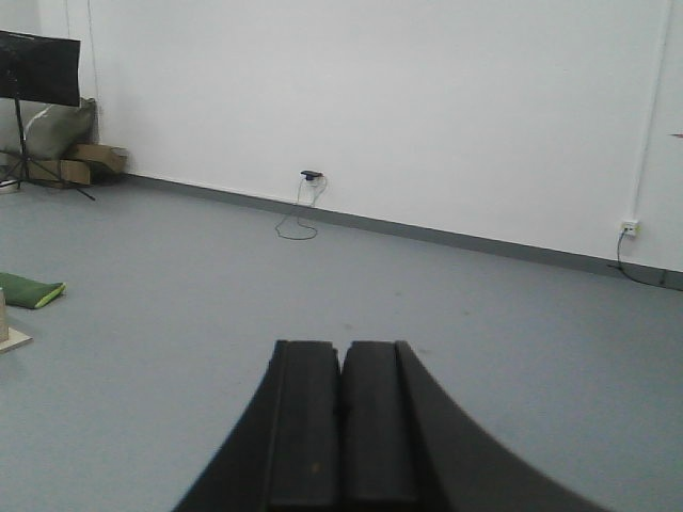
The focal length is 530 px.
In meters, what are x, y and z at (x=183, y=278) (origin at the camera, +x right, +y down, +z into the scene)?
(-0.827, 0.212, 2.765)

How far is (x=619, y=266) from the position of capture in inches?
119.03

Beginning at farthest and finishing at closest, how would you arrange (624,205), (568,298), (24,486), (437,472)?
1. (624,205)
2. (568,298)
3. (24,486)
4. (437,472)

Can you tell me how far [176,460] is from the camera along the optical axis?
1456mm

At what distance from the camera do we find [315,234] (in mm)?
3644

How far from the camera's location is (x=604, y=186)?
9.771 feet

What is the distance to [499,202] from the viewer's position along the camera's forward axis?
10.780ft

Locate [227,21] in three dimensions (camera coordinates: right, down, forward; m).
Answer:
(-0.858, -1.640, 4.017)

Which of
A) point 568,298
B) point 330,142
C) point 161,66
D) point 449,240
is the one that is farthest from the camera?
point 161,66

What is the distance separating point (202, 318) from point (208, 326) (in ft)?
0.306

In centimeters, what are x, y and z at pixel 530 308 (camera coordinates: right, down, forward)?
(91.5, 34.1, 256.6)

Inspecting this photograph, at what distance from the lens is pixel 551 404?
178.8cm

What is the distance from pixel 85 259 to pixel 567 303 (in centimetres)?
259.2

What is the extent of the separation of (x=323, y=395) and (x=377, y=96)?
3581 mm

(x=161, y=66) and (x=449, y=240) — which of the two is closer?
(x=449, y=240)

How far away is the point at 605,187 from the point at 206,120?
2993mm

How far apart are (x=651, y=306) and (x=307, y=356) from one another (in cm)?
298.5

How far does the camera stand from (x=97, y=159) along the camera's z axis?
4.659m

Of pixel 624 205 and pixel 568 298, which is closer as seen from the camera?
pixel 568 298

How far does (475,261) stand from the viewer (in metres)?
3.202

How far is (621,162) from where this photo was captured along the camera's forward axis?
9.554 feet

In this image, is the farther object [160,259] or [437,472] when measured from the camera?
[160,259]

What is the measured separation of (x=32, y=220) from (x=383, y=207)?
8.044 feet
